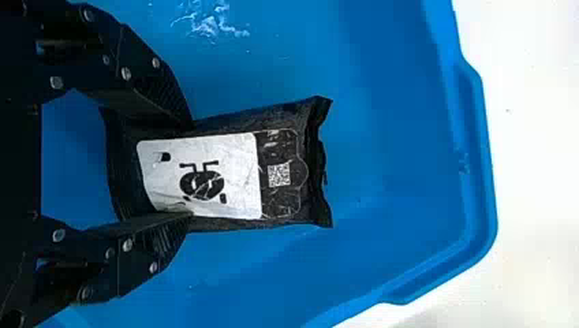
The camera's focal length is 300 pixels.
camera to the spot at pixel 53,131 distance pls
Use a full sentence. The spot at pixel 53,131 lies at roughly 0.171 m from the camera.
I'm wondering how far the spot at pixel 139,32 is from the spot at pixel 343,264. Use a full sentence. The Euclidean distance from the spot at pixel 343,264 to the spot at pixel 139,32 measures 0.196 m.
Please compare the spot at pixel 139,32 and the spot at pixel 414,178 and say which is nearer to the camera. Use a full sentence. Looking at the spot at pixel 139,32 and the spot at pixel 414,178, what sits nearer the lens is the spot at pixel 139,32.
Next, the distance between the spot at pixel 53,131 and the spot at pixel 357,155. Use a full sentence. distance from the spot at pixel 53,131 to the spot at pixel 357,155 is roughly 0.198 m
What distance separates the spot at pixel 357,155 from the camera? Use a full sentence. The camera is separated from the spot at pixel 357,155 by 0.227 m.
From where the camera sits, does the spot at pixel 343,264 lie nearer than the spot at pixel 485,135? no
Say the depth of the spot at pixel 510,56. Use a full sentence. From the viewpoint of this photo, the spot at pixel 510,56 is 0.238 m away.
